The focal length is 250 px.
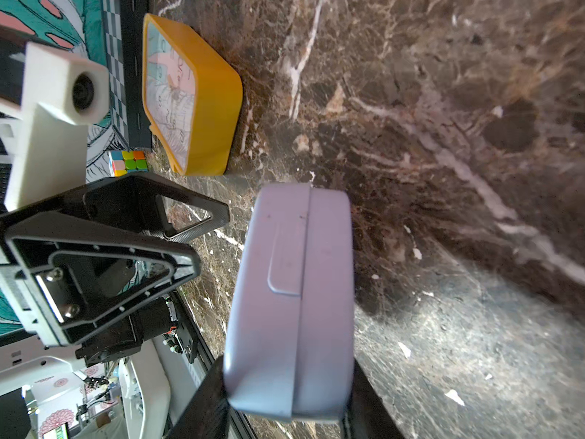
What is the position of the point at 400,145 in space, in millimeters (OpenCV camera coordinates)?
(55, -35, 129)

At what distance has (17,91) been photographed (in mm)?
119

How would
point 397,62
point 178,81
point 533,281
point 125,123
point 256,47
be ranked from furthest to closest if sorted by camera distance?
point 125,123 → point 178,81 → point 256,47 → point 397,62 → point 533,281

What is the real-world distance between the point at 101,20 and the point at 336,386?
1.936ft

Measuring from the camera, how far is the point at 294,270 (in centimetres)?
7.9

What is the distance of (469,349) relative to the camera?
0.391 ft

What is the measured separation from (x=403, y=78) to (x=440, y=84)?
0.69 inches

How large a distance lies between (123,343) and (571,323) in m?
0.52

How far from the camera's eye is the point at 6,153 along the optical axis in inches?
5.16

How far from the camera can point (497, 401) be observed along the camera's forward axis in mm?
114

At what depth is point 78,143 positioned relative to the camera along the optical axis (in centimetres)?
15.5

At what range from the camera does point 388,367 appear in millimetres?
152

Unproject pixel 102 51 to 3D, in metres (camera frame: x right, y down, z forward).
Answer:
(-0.369, -0.304, 0.466)

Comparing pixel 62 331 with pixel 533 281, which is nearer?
pixel 533 281

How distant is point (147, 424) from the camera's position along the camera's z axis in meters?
0.57

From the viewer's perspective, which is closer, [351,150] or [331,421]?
[331,421]

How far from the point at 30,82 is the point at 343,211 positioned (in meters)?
0.16

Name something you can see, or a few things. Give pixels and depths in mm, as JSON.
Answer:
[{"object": "colour cube", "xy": [127, 161], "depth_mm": 451}, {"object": "pale blue alarm clock", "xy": [294, 289], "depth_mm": 76}, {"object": "yellow clock", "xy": [199, 98], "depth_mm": 194}]
